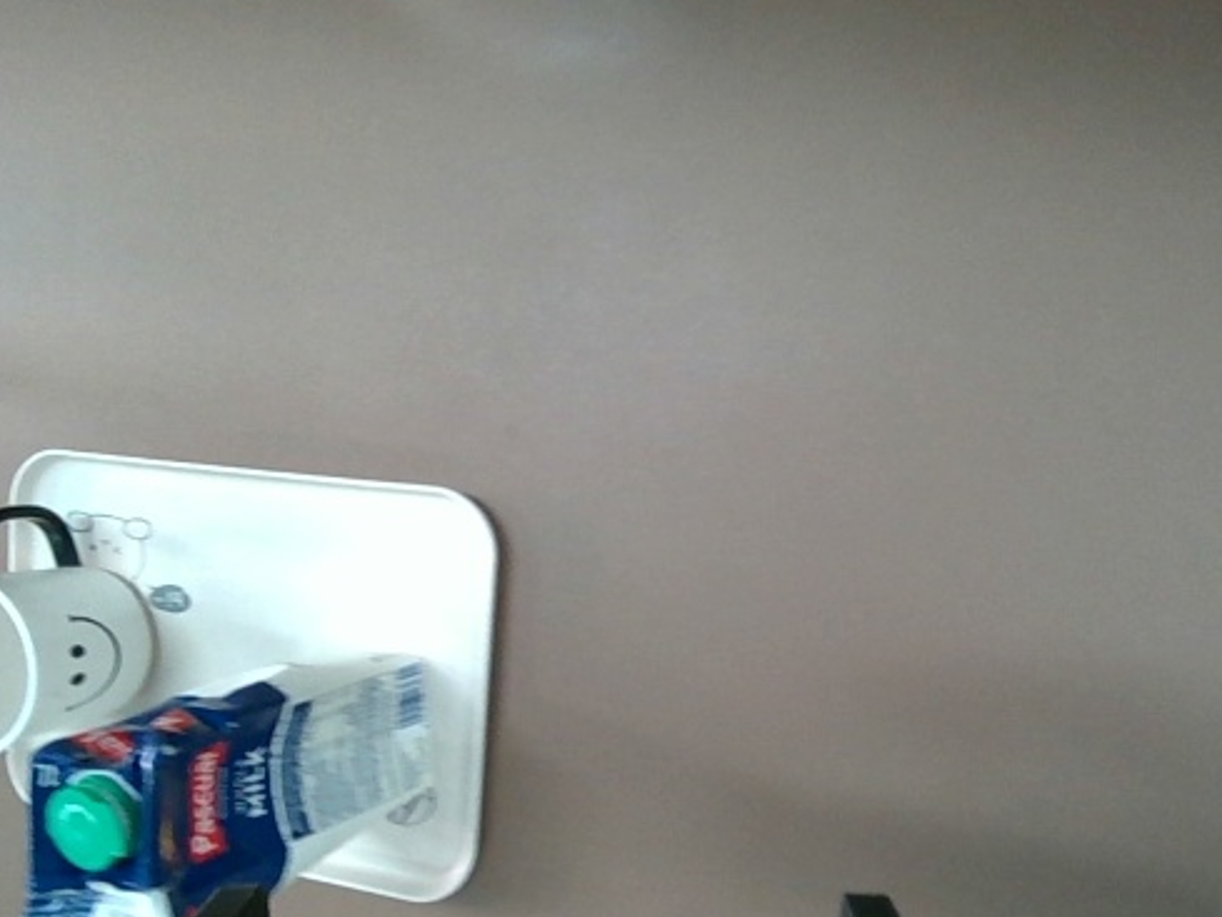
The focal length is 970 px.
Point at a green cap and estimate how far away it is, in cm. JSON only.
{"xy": [91, 818], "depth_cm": 32.9}
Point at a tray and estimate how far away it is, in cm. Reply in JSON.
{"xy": [263, 568], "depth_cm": 53.0}
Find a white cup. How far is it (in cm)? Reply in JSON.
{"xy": [41, 675], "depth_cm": 47.6}
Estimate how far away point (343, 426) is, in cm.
51.2
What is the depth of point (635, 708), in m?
0.482
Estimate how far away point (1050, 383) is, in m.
0.418
